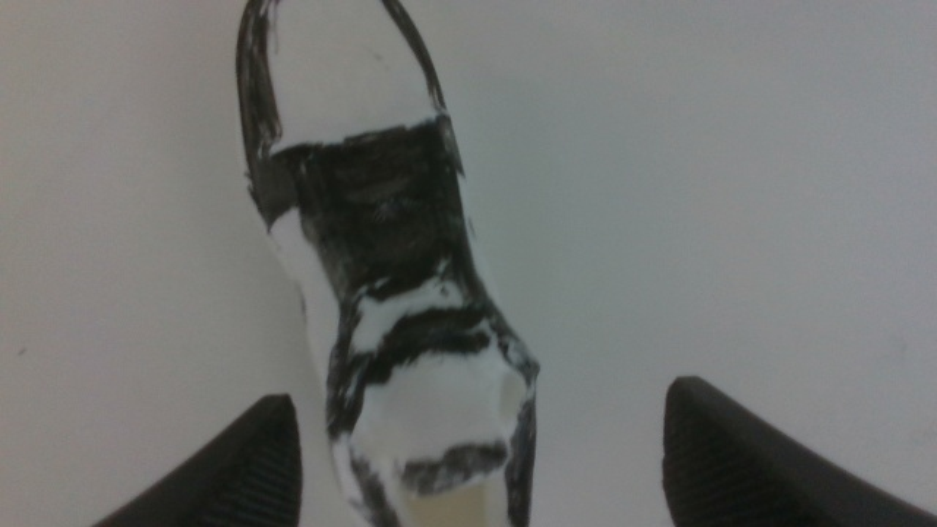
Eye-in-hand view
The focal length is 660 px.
Input: gripper to the shoe @ (428, 366): go left or go right?
Output: Left
